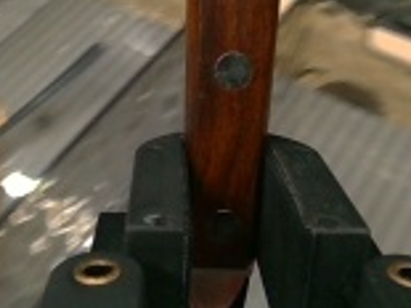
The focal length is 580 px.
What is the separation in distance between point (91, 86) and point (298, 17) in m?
0.136

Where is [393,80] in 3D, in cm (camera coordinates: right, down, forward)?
(10.9, -4.3, 34.4)

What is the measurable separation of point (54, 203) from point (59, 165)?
0.076 feet

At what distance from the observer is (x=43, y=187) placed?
0.322 m

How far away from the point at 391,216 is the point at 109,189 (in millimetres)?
151

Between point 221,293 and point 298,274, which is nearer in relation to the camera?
point 298,274

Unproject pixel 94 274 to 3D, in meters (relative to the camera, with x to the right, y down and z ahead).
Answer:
(-0.013, 0.014, 0.067)

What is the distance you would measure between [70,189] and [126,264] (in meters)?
0.261

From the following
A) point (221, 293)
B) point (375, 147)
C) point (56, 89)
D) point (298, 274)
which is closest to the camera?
point (298, 274)

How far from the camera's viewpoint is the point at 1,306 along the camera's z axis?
273 mm

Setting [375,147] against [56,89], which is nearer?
[375,147]

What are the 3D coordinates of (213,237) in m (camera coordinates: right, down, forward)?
(0.001, 0.013, 0.092)

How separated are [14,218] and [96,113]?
85 mm

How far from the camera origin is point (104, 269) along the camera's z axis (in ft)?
0.221

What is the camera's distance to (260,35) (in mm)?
80

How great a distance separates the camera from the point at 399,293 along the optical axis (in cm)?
6.5

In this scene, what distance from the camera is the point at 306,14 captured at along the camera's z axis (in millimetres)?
338

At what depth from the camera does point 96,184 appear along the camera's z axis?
31.1cm

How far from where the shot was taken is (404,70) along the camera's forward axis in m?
0.338

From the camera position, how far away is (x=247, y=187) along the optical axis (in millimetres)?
90

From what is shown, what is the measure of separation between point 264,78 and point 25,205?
0.259m

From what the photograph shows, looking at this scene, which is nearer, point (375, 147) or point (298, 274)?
point (298, 274)

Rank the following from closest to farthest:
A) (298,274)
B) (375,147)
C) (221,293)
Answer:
1. (298,274)
2. (221,293)
3. (375,147)
